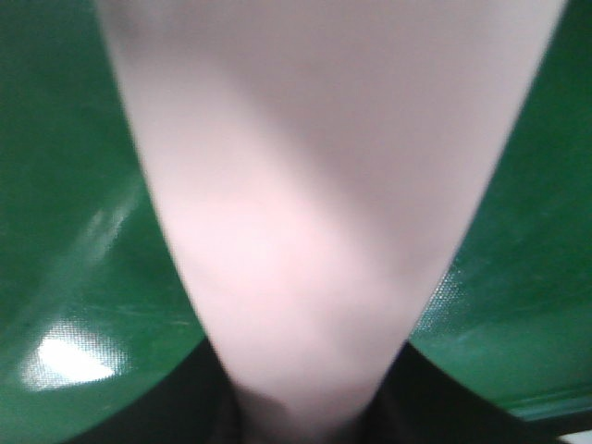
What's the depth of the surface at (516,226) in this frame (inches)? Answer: I'd say 5.0in.
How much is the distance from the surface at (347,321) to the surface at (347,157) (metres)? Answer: Somewhere around 0.042m.
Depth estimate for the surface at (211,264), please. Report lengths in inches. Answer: Around 3.0in.
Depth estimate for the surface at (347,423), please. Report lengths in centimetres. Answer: I'd estimate 7.6cm.
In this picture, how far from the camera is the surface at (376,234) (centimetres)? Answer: 7.1cm from the camera.
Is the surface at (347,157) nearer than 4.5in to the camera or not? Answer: yes
